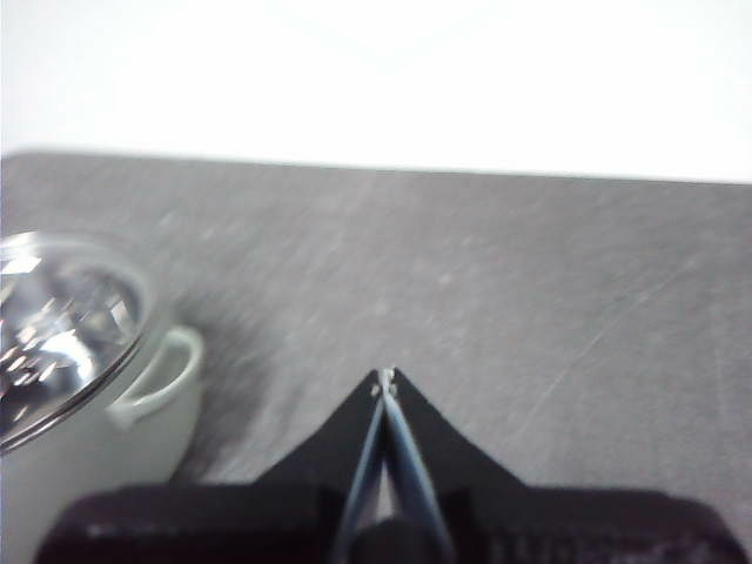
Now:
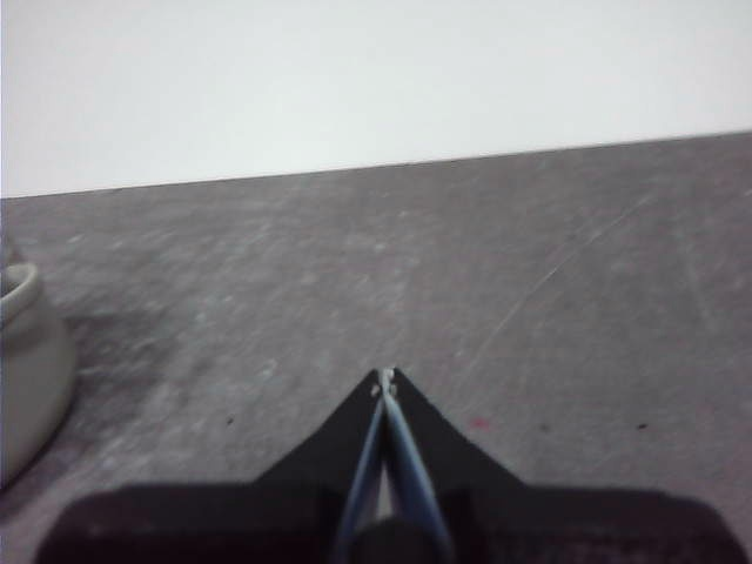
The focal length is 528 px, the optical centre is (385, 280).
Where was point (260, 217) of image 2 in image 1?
[333, 223]
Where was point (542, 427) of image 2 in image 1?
hidden
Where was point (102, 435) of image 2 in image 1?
[221, 453]
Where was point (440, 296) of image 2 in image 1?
[497, 349]
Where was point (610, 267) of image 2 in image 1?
[650, 341]
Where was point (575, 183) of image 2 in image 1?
[630, 229]
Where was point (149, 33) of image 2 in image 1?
[239, 22]
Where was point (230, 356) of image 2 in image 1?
[319, 385]
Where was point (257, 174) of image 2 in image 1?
[327, 162]
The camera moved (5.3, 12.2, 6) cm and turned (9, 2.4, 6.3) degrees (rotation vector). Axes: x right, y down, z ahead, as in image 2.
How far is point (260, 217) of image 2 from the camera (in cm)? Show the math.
Match in image 1: (333, 223)
Lens distortion: small
Corrected for the turn = (333, 223) rotated by (-9, -2.4, -6.3) degrees = (309, 313)
Parallax in y = 313 - 217 = 96 px
Pixels from centre = 313 - 280 = 33 px
Depth = (focal length * move down - pixels from centre * move ahead) / parallax = (528 * 12.2 - 33 * 6) / 96 = (6441.6 - 198) / 96 = 6243.6 / 96 = 65.0 cm
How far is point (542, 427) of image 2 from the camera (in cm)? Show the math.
Match in image 1: hidden, so can't triangulate
Depth: about 30.4 cm
